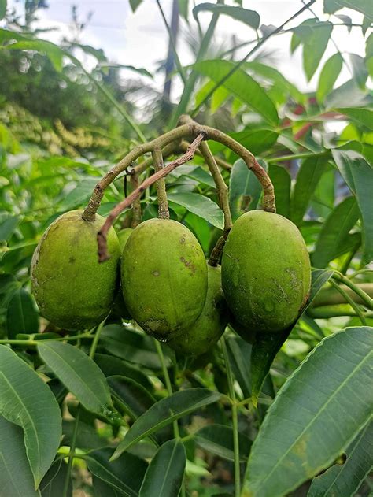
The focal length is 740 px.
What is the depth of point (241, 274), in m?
0.416
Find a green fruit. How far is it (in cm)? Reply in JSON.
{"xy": [266, 272], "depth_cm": 41.0}
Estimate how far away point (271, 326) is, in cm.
42.1
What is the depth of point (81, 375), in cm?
44.7
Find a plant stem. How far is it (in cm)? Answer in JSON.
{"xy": [160, 185], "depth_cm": 42.6}
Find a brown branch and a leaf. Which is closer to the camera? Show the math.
Brown branch: at (139, 191), depth ≈ 35.1 cm
Leaf: at (277, 339), depth ≈ 44.0 cm
Compare the depths: 35.1 < 44.0
Closer: brown branch
